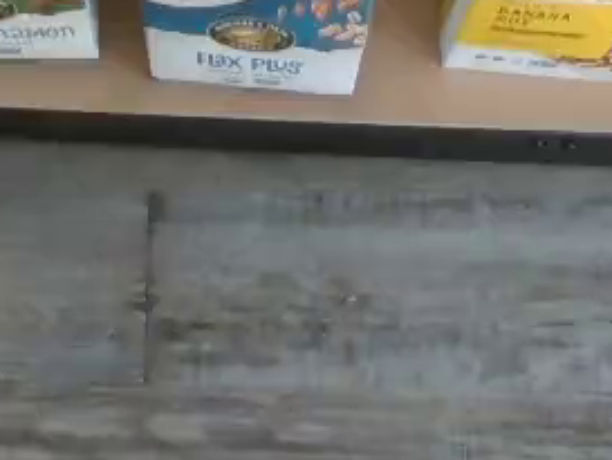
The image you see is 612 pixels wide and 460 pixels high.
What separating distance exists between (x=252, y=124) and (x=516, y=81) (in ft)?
0.547

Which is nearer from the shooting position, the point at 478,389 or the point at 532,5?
the point at 532,5

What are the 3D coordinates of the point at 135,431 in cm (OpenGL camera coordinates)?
(-11.1, -13.1, -87.2)

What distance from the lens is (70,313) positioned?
890 mm

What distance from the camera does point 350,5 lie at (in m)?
0.730

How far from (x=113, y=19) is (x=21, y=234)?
0.517 ft

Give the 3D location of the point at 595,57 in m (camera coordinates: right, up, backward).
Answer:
(0.170, 0.101, -0.818)

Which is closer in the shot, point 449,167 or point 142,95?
point 142,95

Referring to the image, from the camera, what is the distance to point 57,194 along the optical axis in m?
0.909

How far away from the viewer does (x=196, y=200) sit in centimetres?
91.1

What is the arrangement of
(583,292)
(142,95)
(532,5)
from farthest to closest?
(583,292)
(142,95)
(532,5)

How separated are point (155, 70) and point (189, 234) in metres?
0.127

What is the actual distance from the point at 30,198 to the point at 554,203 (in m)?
0.353

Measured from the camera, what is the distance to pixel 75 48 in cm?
82.4

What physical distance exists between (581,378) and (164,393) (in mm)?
275

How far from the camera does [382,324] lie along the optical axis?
0.895 m

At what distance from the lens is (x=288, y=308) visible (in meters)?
0.895

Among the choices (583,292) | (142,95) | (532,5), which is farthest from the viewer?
(583,292)

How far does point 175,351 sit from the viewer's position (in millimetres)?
885

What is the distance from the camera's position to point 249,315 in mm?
893

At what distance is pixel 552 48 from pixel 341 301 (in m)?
0.213

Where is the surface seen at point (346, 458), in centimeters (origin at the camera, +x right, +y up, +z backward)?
(2.7, -14.9, -87.3)
